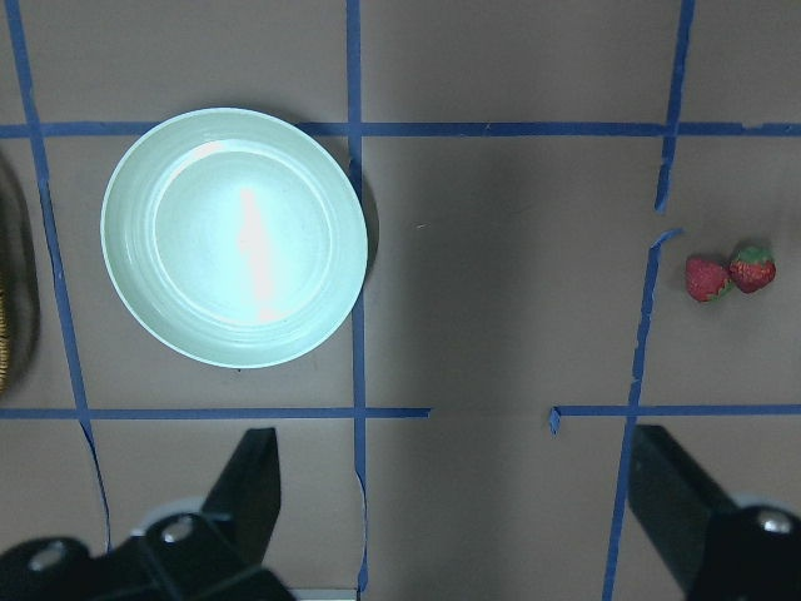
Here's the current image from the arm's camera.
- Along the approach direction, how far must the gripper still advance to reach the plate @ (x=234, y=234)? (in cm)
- About 30.4 centimetres.
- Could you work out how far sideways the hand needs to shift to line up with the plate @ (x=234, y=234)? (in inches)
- Left by 6.1 inches.
